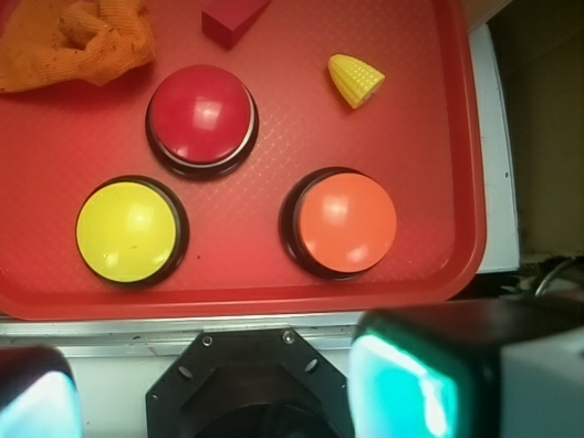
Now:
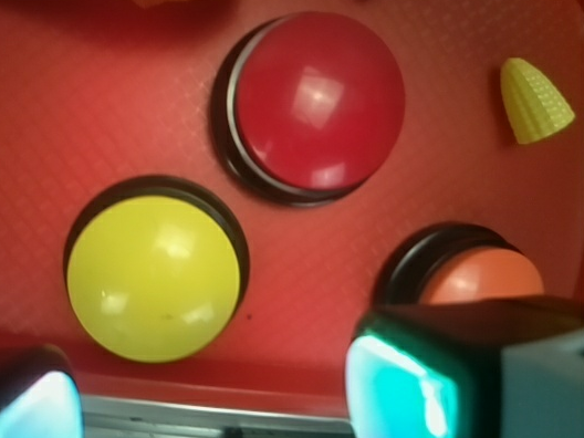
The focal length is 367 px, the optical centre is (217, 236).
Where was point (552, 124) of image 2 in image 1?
[363, 88]
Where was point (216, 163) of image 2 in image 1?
[157, 164]
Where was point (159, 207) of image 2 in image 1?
[121, 188]
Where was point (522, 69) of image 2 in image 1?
[337, 60]
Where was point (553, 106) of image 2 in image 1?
[362, 76]
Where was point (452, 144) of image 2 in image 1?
[309, 121]
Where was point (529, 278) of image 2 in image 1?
[370, 188]
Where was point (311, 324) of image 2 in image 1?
[240, 254]
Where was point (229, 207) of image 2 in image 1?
[170, 188]
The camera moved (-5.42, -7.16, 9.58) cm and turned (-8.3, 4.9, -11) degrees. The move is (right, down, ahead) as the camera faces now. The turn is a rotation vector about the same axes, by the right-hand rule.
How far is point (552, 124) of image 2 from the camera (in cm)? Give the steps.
In image 1: (363, 88)
Lens distortion: too large to triangulate
Depth: about 15.9 cm
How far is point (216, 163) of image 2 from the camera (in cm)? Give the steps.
In image 1: (157, 164)
Lens distortion: small
Corrected for the turn = (157, 164) rotated by (8.3, -4.9, 11) degrees = (142, 91)
Shift in x = 142 - 216 = -74 px
Pixels from centre = 142 - 217 = -75 px
Depth = (focal length * move right - pixels from centre * move ahead) / shift = (367 * (-5.42) - (-75) * 9.58) / (-74) = (-1989.14 - (-718.5)) / (-74) = -1270.64 / (-74) = 17.2 cm
